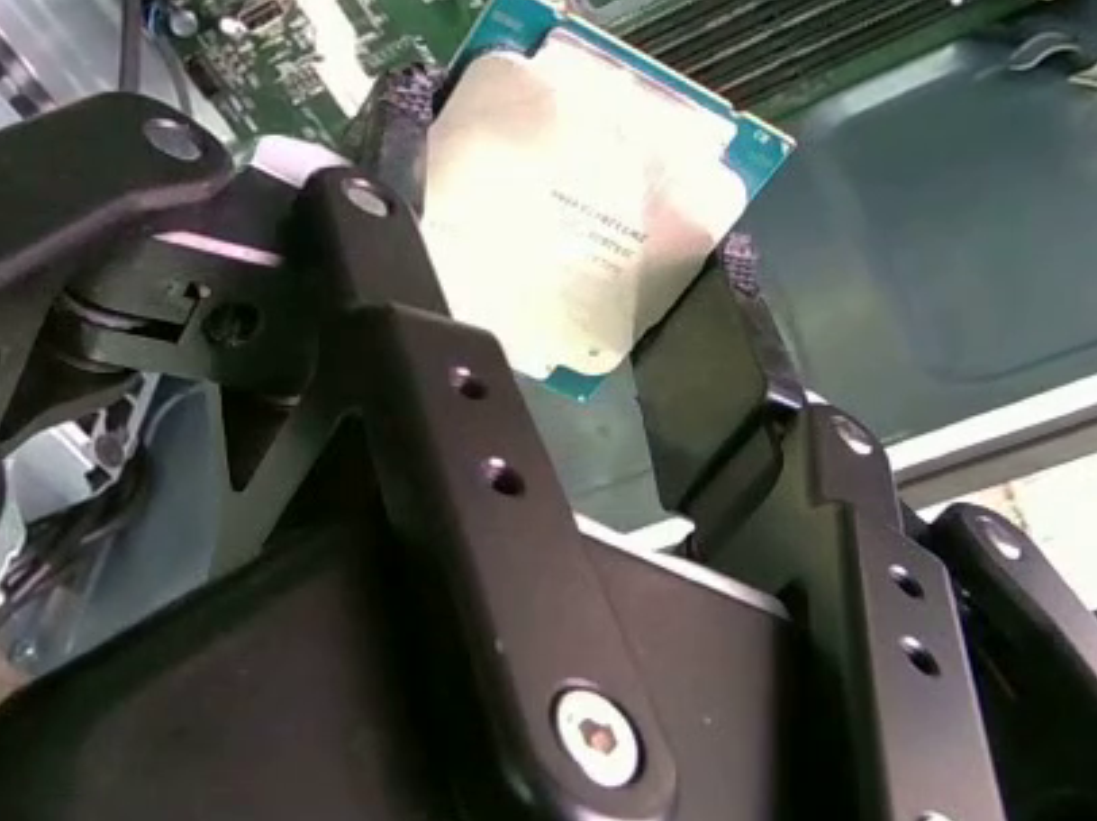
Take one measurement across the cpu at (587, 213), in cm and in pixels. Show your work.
True size ~ 4.2 cm
Endpoints: (434, 122), (694, 277)
Apparent size = sqrt((694 - 434)**2 + (277 - 122)**2) = 303 px
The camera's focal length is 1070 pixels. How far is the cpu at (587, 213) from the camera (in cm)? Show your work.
Depth = focal length * true size / apparent size = 1070 * 4.2 / 303 = 14.8 cm
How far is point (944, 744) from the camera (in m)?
0.078
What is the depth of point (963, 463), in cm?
20.4
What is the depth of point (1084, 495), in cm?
20.7
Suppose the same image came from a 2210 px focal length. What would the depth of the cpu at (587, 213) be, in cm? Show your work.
Depth = focal length * true size / apparent size = 2210 * 4.2 / 303 = 30.6 cm
